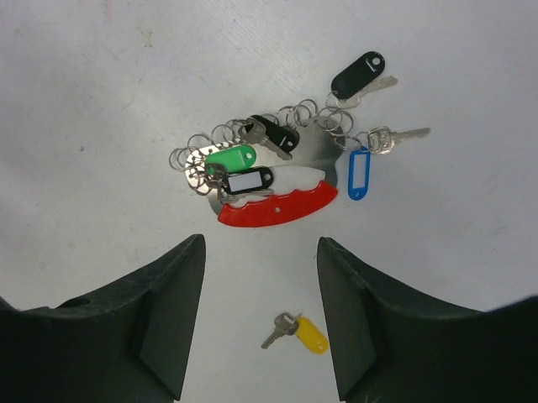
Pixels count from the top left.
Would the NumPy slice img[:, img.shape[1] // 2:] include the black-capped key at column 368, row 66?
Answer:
yes
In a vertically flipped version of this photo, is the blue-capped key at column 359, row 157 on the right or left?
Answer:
right
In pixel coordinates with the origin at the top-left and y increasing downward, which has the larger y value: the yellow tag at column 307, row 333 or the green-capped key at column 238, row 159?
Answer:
the yellow tag
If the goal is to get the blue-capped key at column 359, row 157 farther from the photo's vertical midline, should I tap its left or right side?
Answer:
left
